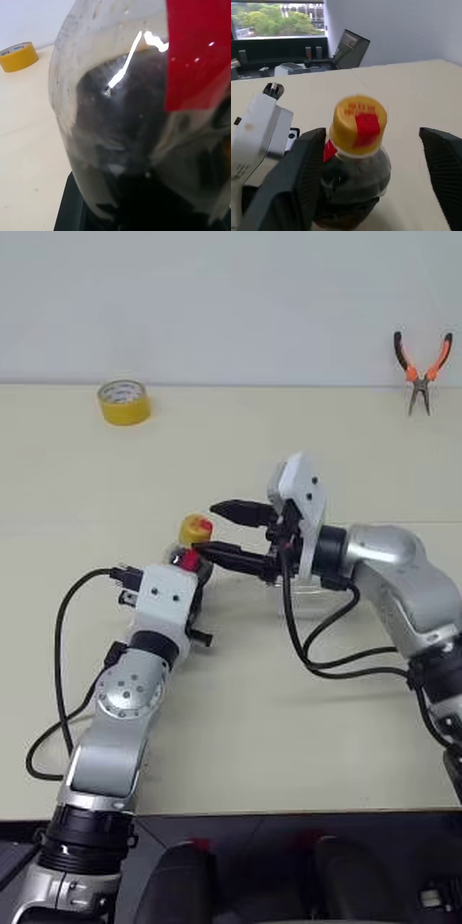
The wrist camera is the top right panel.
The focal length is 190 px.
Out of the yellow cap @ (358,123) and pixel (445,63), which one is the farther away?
Pixel (445,63) is deeper.
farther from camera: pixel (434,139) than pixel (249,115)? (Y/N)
N
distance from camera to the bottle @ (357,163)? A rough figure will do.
The camera is 11 centimetres from the bottle @ (357,163).
